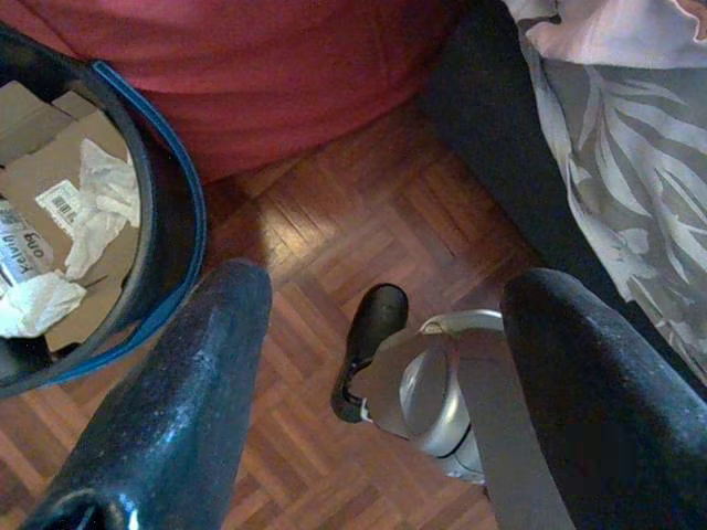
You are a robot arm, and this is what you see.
Input: Which is nearer in depth, the wooden floor at pixel [319, 254] or the spot at pixel [219, 285]?
Output: The spot at pixel [219, 285] is in front.
Input: Depth to the spot at pixel [18, 417], please.
Output: Roughly 0.632 metres from the viewpoint.
Input: What is the distance between the spot at pixel [219, 285] and the wooden floor at pixel [319, 254], measured point to point?
Output: Just about 0.562 metres.
Input: Estimate how far from the lens the spot at pixel [126, 176] is.
Output: I'd say 0.446 metres.
